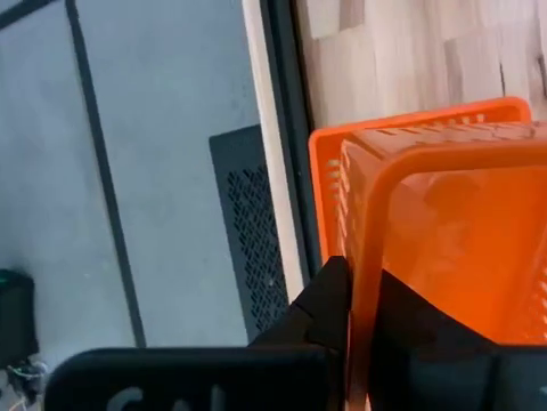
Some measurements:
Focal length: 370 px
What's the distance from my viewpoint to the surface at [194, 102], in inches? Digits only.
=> 53.8
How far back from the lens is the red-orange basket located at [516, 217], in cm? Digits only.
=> 14.9
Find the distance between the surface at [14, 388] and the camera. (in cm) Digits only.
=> 220.2
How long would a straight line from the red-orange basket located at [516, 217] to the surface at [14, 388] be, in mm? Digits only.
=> 2762
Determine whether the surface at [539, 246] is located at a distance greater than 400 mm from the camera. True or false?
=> false
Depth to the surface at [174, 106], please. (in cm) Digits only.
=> 141.9
